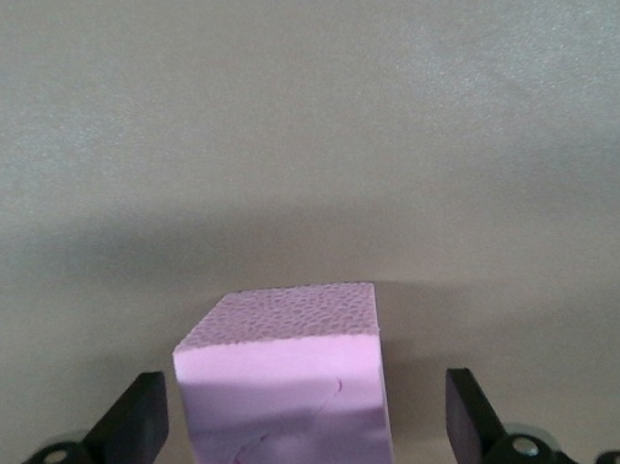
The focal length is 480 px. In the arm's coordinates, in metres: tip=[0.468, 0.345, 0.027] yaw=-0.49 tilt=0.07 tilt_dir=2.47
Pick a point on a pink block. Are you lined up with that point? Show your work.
Pink block: pixel (280, 367)
Going straight down, the gripper lands at: (308, 376)
Gap right in the image ≈ -0.003 m
Gap up in the image ≈ 0.016 m
Image right, in the arm's axes = (cos(yaw), sin(yaw)) = (cos(-0.49), sin(-0.49)) = (0.882, -0.471)
Image up, in the arm's axes = (-sin(yaw), cos(yaw)) = (0.471, 0.882)
Move = gap right × image right + gap up × image up = -0.003 × (0.882, -0.471) + 0.016 × (0.471, 0.882) = (0.005, 0.016) m
Goal = tip + move = (0.468, 0.345) + (0.005, 0.016) = (0.473, 0.361) m
Length of the move = √(0.005² + 0.016²) = 0.017 m
Lined up (within 0.02 m)? 0.017 < 0.02, so yes
